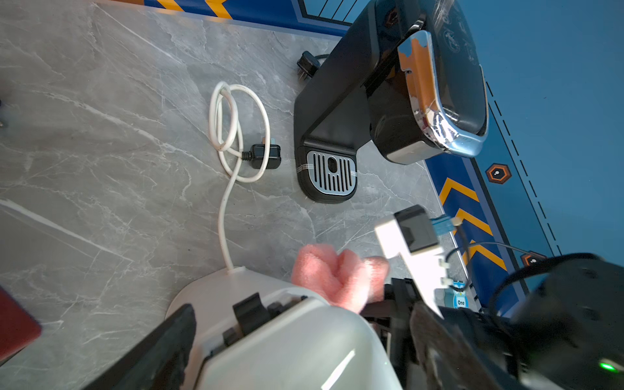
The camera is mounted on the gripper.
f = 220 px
Distance of point (81, 147) from the lens, in cm? Roughly is fine. Don't use digits. -> twenty-five centimetres
Distance of point (148, 265) from the lens, in cm? Roughly is fine. Don't use digits. -> twenty-five centimetres
Distance of point (81, 124) from the lens, in cm? Roughly is fine. Don't use digits. -> twenty-five centimetres
Distance of point (308, 42) from the lens, in cm? Roughly is fine. Don't use digits. -> forty-seven centimetres
Distance of point (105, 290) from the lens, in cm? Roughly is fine. Don't use digits. -> twenty-three centimetres
Distance of point (166, 369) from the lens, in cm? Roughly is fine. Don't use digits. -> seven centimetres
